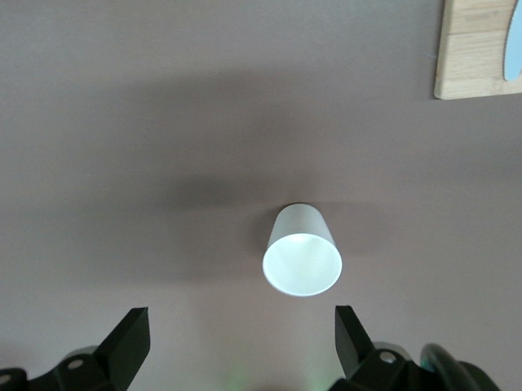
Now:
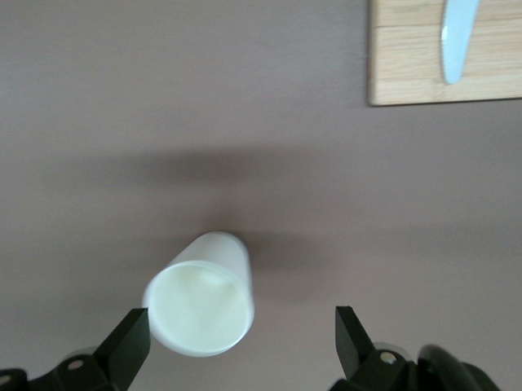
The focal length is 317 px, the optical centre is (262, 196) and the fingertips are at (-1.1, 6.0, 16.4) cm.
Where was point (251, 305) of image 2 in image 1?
[339, 260]
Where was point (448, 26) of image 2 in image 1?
[512, 31]
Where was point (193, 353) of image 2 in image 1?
[297, 295]
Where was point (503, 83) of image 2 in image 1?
out of view
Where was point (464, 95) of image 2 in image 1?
[519, 89]
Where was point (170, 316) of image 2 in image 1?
[278, 273]
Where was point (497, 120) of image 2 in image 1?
out of view
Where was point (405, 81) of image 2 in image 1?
[469, 79]
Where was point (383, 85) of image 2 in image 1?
[449, 83]
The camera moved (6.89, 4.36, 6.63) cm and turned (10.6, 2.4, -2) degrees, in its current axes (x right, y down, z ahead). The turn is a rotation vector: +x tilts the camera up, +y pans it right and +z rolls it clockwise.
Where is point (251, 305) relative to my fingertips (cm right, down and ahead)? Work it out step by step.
In image 1: (339, 260)
Lens distortion: small
With the camera's turn undone = (339, 260) rotated by (-10.6, -2.4, 2) degrees = (326, 326)
Disparity in x = 326 - 251 = 75 px
Pixels from centre = 326 - 262 = 64 px
Depth = (focal length × move right - pixels from centre × move ahead) / disparity = (317 × 6.89 - 64 × 6.63) / 75 = (2184.13 - 424.32) / 75 = 1759.81 / 75 = 23.5 cm
Right of the camera = (x - centre x) × depth / focal length = (251 - 262) × 23.5 / 317 = -0.8 cm
Down from the camera = (y - centre y) × depth / focal length = (305 - 196) × 23.5 / 317 = 8.1 cm
From the fingertips = (right, down, depth) - fingertips = (-0.8, 8.1, 23.5) - (-1.1, 6.0, 16.4) = (0.3, 2.1, 7.1) cm
Is that point where the fingertips would close? no
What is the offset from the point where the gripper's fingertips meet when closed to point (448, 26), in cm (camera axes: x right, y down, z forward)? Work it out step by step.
In image 1: (512, 31)
Lens distortion: small
With the camera's turn undone = (512, 31) rotated by (-10.6, -2.4, 2) degrees = (479, 111)
Disparity in y = 111 - 26 = 85 px
Pixels from centre = 111 - 196 = -85 px
Depth = (focal length × move down - pixels from centre × move ahead) / disparity = (317 × 4.36 - (-85) × 6.63) / 85 = (1382.12 - (-563.55)) / 85 = 1945.67 / 85 = 22.9 cm
Right of the camera ≈ 13.6 cm
Down from the camera ≈ -12.6 cm
From the fingertips = (right, down, depth) - fingertips = (13.6, -12.6, 22.9) - (-1.1, 6.0, 16.4) = (14.7, -18.6, 6.5) cm
Is that point where the fingertips would close? no
